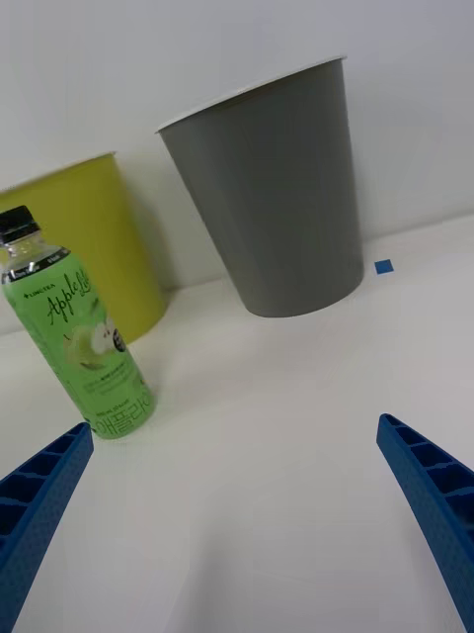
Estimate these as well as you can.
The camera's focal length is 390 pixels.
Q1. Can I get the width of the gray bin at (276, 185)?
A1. 16.5 cm

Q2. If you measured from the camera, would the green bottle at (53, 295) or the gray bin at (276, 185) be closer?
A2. the green bottle

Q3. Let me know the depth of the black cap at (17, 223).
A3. 27.8 cm

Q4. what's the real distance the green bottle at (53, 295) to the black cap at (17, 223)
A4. 5.7 cm

